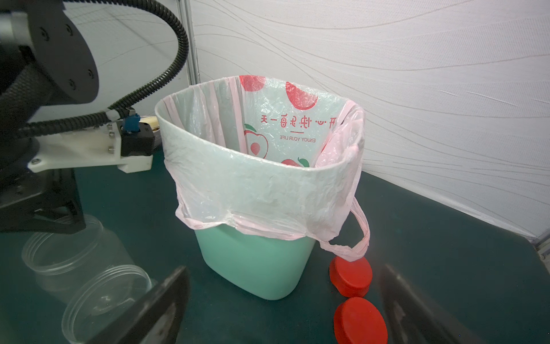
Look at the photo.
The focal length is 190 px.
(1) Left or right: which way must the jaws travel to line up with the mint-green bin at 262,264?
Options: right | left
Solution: left
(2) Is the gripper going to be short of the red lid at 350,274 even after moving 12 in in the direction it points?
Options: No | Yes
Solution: No
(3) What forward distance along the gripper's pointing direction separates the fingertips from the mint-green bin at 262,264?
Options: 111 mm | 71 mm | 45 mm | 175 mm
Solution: 111 mm
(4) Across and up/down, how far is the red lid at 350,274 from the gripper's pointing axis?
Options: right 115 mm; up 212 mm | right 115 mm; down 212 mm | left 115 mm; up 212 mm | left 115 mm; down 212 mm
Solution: right 115 mm; down 212 mm
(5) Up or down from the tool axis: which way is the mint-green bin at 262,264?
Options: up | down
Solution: down
